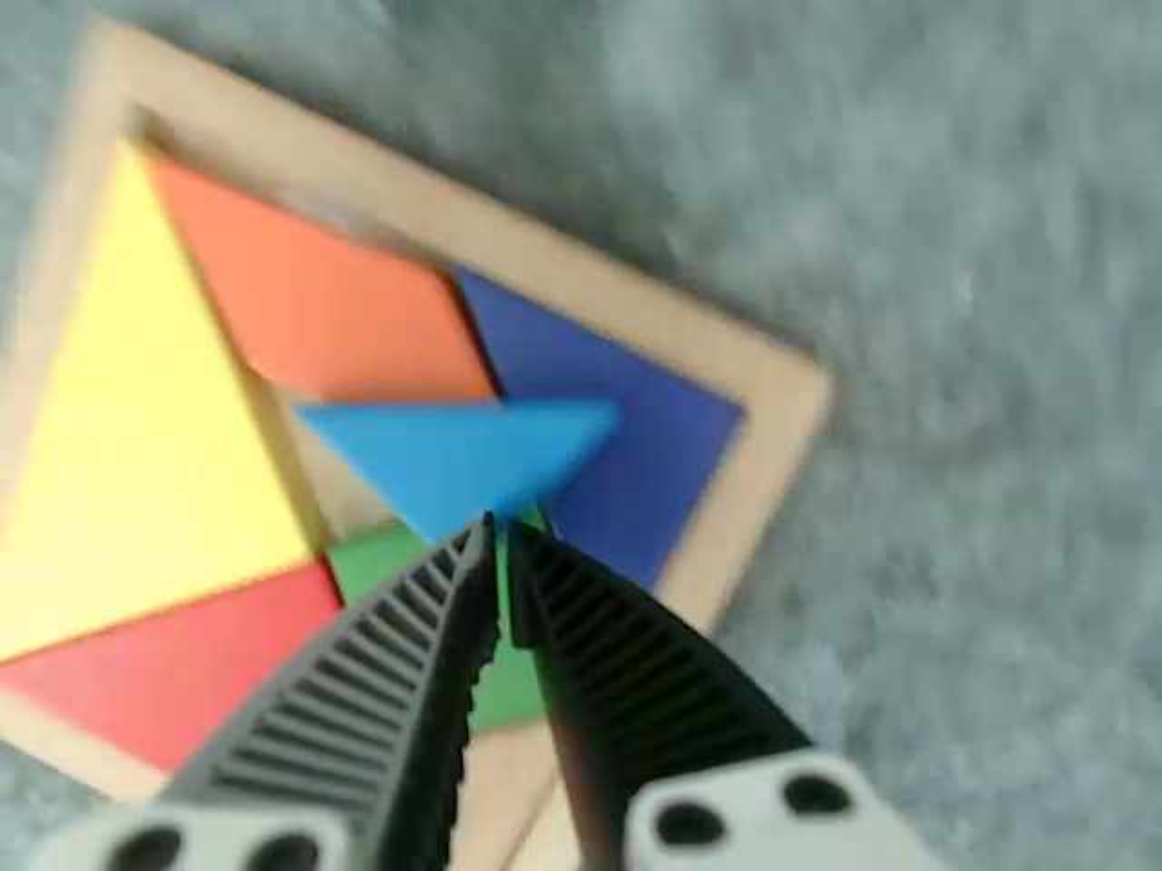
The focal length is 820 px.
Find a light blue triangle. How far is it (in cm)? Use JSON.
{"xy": [462, 456], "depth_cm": 12.5}
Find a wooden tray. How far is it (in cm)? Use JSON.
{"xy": [776, 387], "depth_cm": 12.2}
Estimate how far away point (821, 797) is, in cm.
7.6
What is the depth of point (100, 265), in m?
0.13
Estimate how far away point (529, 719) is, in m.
0.14
